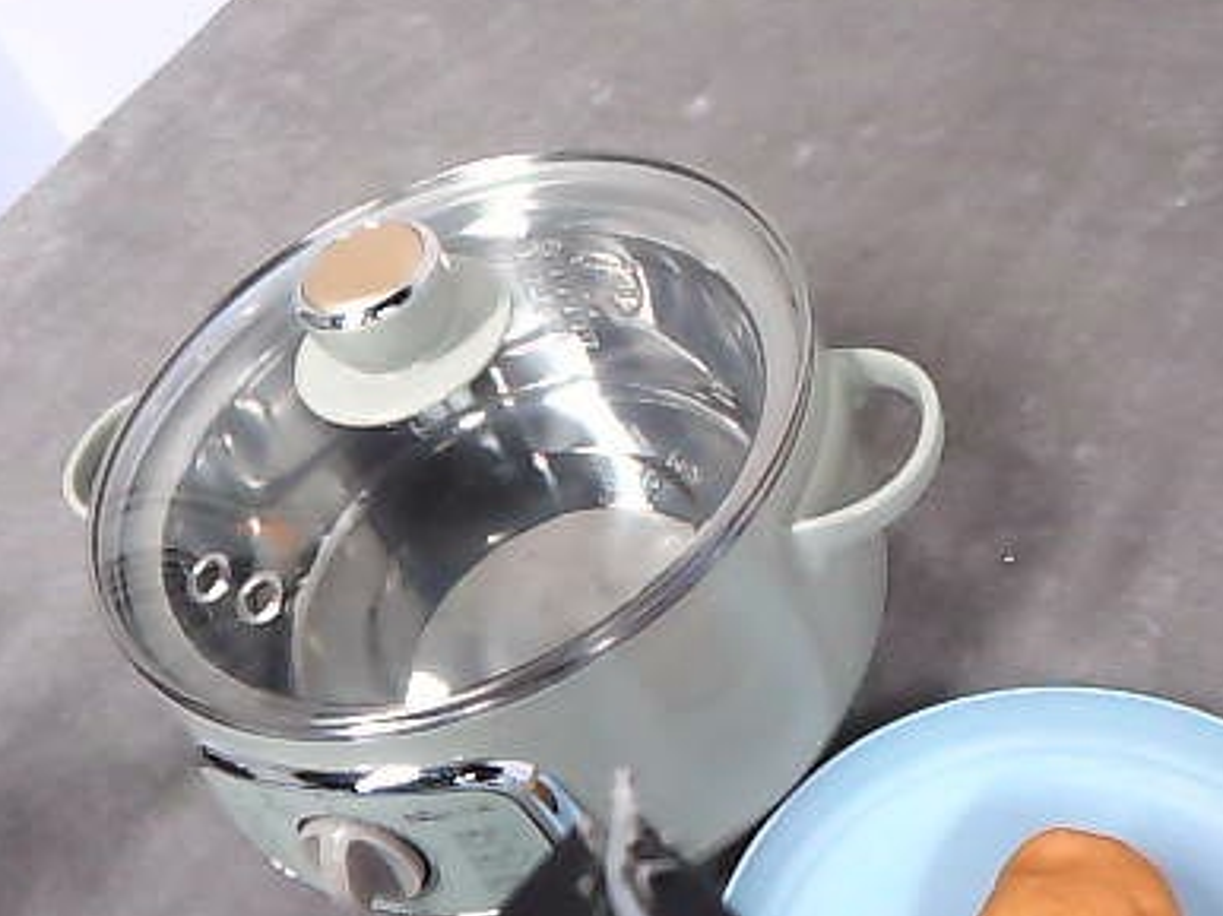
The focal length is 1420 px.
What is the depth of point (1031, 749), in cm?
45.1
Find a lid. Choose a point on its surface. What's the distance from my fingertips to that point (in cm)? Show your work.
Where the fingertips would meet: at (613, 858), depth ≈ 13.4 cm
Lid: at (480, 426), depth ≈ 55.0 cm
Forward = object depth − fingertip depth = 55.0 − 13.4 = 41.6 cm
Right of the fingertips ≈ -5.2 cm
Down from the fingertips ≈ -8.6 cm
Distance = √(forward² + right² + down²) = √(41.6² + (-5.2)² + (-8.6)²) = 42.8 cm
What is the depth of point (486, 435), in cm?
55.3
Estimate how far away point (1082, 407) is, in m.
0.546
